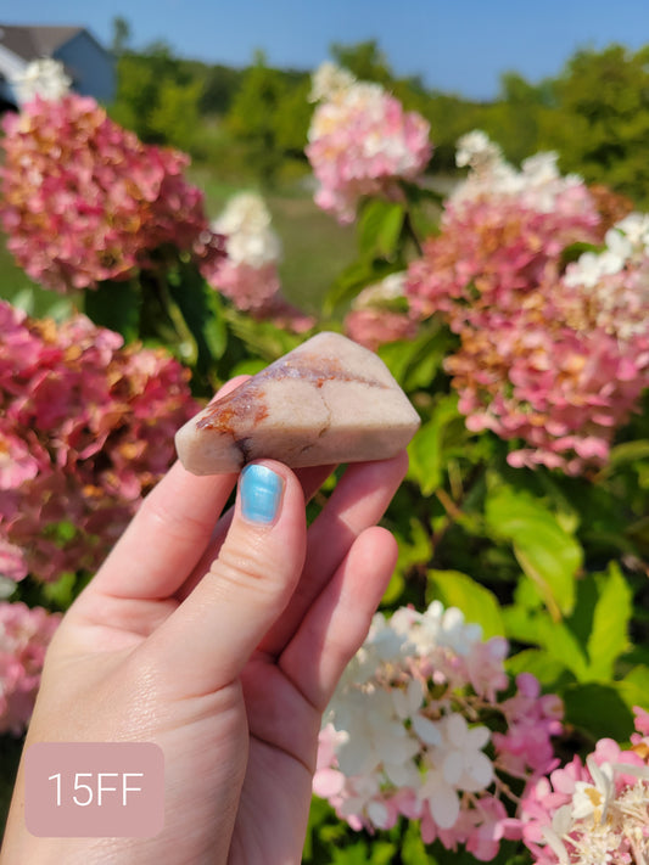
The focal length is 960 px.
Estimate depth: the pink hydrangea bloom at (362, 142).
=> about 798 millimetres
How far off is the hydrangea flower at (434, 732) from whoever took this picture?
=> about 443 millimetres
Could you estimate how far the spot at (473, 386) is from the camera?
=> about 605 millimetres
depth from camera for the spot at (32, 487)
=> about 513 millimetres
